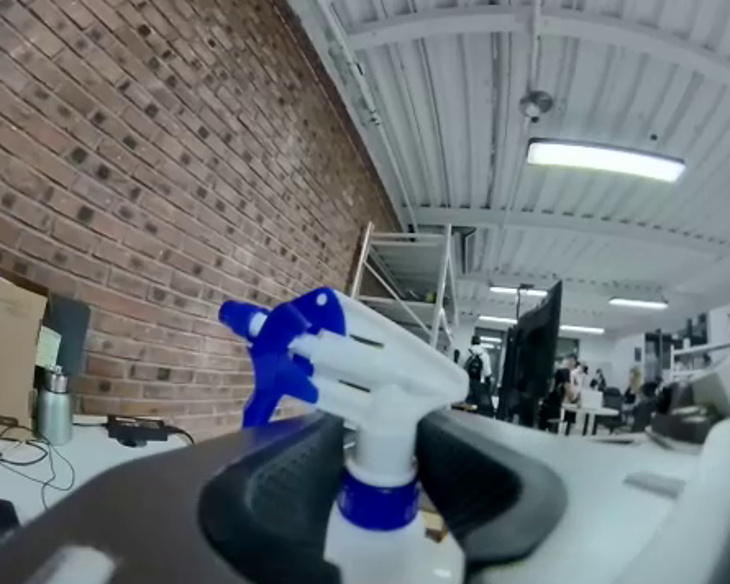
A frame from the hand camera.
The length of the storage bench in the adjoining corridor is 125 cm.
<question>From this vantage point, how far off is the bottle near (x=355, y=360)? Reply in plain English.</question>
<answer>0.09 metres from the camera.</answer>
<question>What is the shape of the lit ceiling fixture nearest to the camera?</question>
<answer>The fixture is a long, narrow rectangle.</answer>
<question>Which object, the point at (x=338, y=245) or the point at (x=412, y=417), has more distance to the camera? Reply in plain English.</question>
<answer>It's the point at (x=338, y=245).</answer>
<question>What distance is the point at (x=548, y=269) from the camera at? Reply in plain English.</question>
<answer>Around 3.42 metres.</answer>
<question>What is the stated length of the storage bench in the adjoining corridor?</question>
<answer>125 cm</answer>
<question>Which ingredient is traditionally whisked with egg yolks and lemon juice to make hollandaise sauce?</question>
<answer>Melted butter</answer>
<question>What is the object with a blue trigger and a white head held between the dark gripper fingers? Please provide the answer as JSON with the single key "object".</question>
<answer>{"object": "spray bottle"}</answer>
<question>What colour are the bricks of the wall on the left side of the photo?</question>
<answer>Reddish brown</answer>
